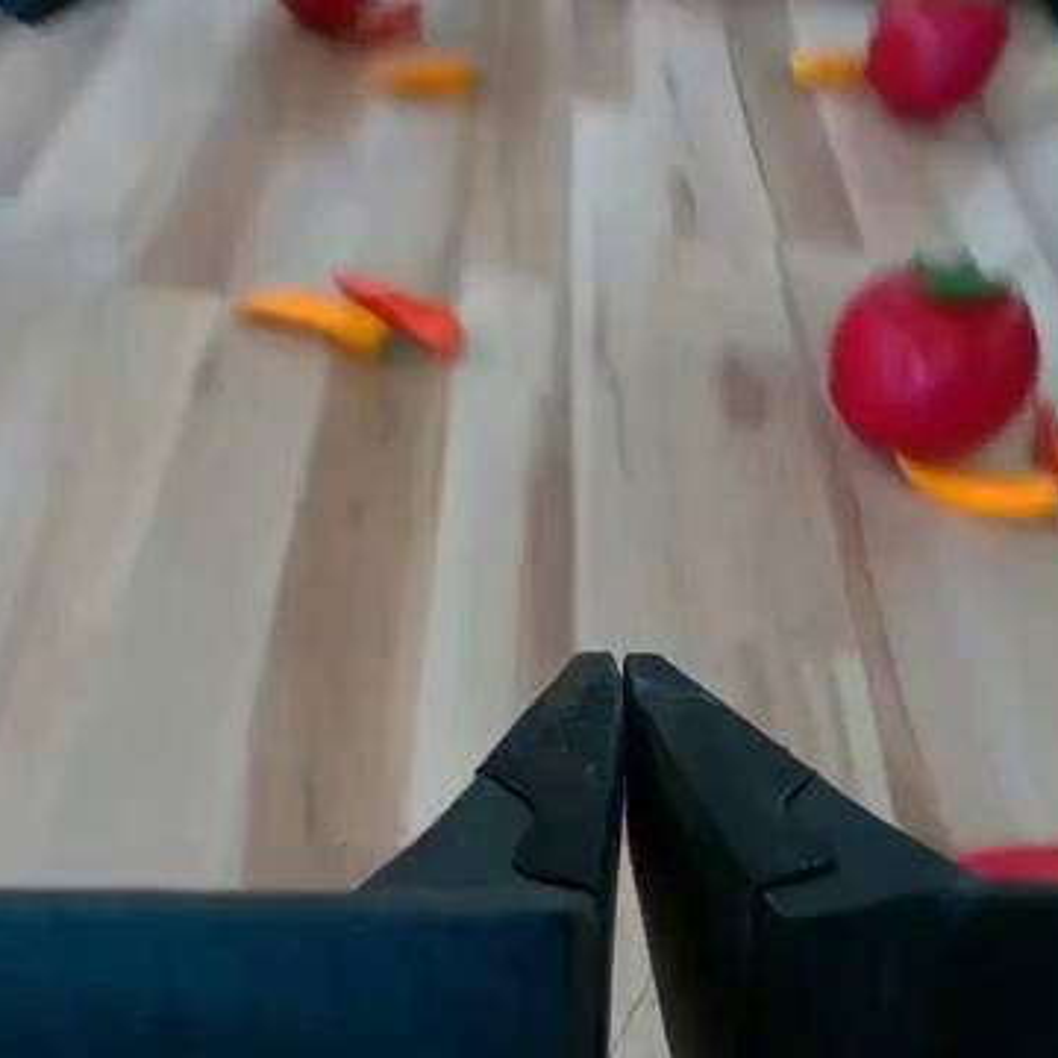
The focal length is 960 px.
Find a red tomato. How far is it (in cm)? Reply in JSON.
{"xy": [936, 74], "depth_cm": 46.5}
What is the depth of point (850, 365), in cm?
31.6
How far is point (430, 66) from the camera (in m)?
0.454
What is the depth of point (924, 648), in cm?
29.2
